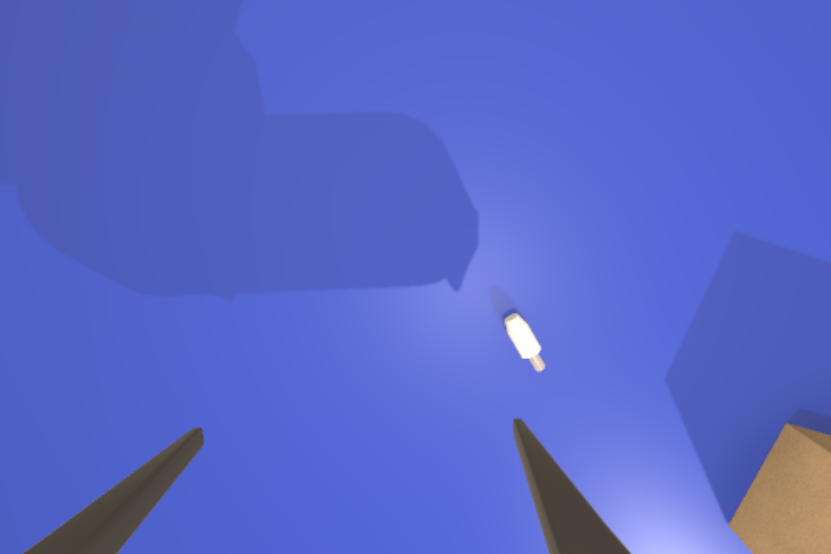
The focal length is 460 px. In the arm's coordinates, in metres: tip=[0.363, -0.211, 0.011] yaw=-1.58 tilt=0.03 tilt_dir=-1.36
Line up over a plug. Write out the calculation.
Plug: at (524, 340)
Going straight down, the gripper lands at: (381, 329)
Gap right in the picture ≈ 0.071 m
Gap up in the picture ≈ -0.004 m
Picture right, in the arm's axes = (cos(yaw), sin(yaw)) = (cos(-1.58), sin(-1.58)) = (-0.009, -1.000)
Picture up, in the arm's axes = (-sin(yaw), cos(yaw)) = (1.000, -0.009)
Move = gap right × picture right + gap up × picture up = 0.071 × (-0.009, -1.000) + (-0.004) × (1.000, -0.009) = (-0.005, -0.071) m
Target = tip + move = (0.363, -0.211) + (-0.005, -0.071) = (0.358, -0.282) m
Distance to move = √((-0.005)² + (-0.071)²) = 0.071 m
Lined up before the move (within 0.02 m)? 0.071 ≥ 0.02, so no
